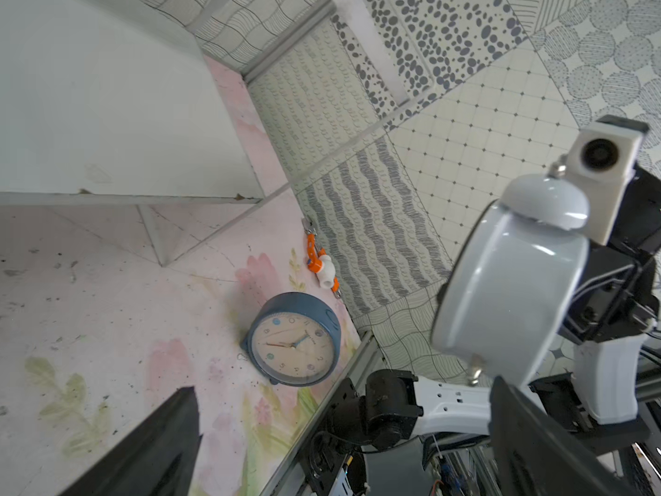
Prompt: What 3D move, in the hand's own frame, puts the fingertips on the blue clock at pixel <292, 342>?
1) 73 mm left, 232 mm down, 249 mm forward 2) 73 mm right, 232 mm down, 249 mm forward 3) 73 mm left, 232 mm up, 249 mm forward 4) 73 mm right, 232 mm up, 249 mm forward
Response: 1

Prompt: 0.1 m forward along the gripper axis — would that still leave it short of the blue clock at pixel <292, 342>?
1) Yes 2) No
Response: 1

